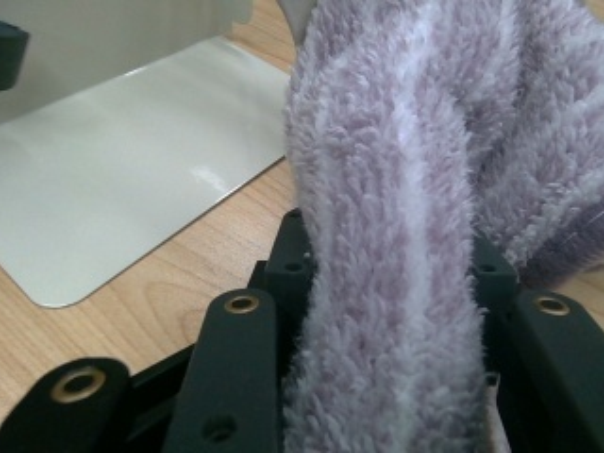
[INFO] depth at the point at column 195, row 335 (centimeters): 12.0
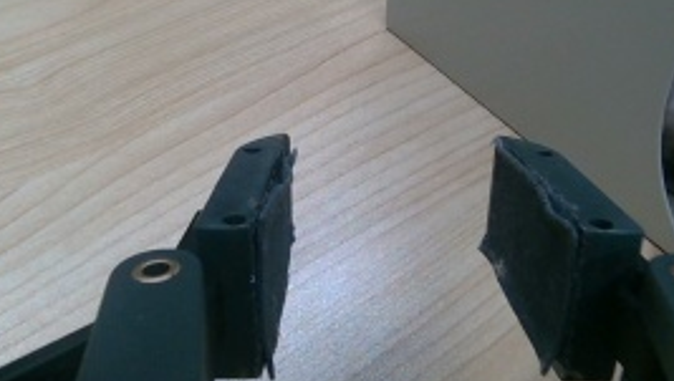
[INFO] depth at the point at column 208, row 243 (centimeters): 7.4
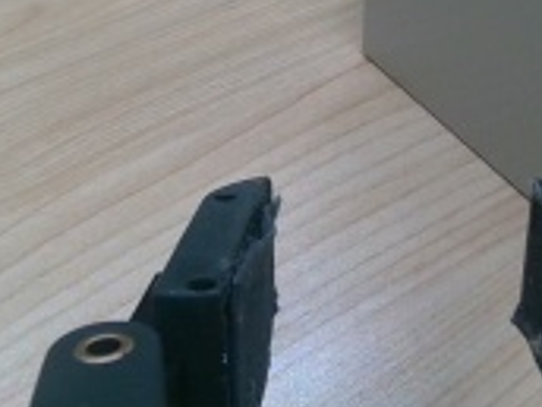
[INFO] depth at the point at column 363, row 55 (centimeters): 22.4
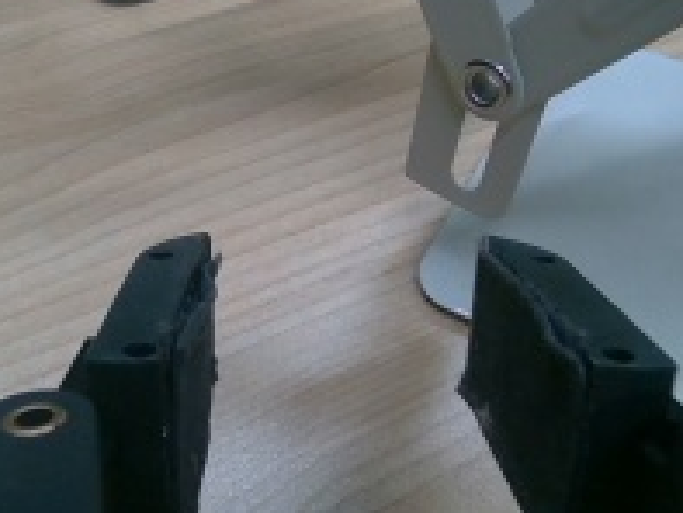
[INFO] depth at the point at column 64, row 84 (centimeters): 20.3
